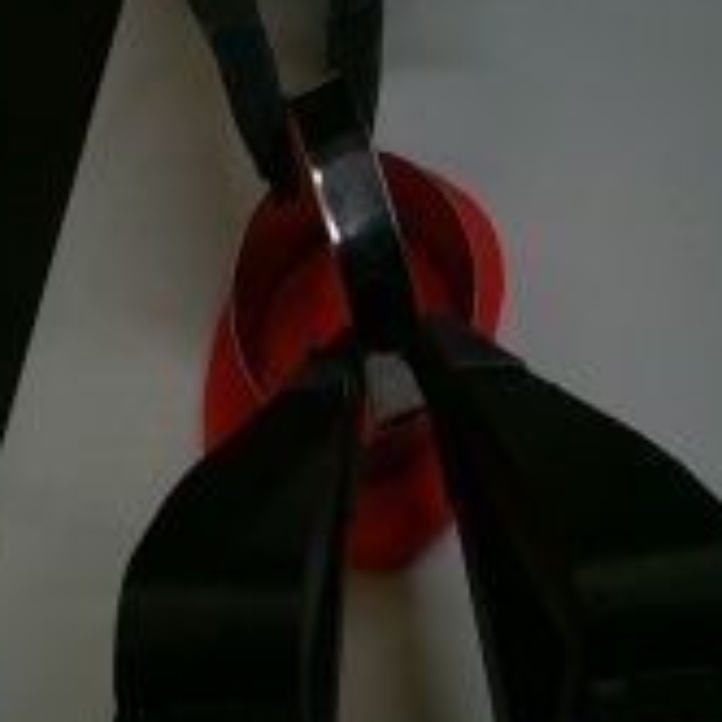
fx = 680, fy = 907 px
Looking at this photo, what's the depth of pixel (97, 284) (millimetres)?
It's 192 millimetres away.
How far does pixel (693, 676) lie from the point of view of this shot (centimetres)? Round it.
About 7 centimetres.
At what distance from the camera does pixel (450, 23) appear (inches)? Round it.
The camera is 8 inches from pixel (450, 23).
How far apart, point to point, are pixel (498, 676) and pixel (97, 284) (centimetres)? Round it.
Around 14 centimetres, point to point.
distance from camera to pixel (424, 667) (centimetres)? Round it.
Looks like 16 centimetres.
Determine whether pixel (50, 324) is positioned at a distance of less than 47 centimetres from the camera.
yes
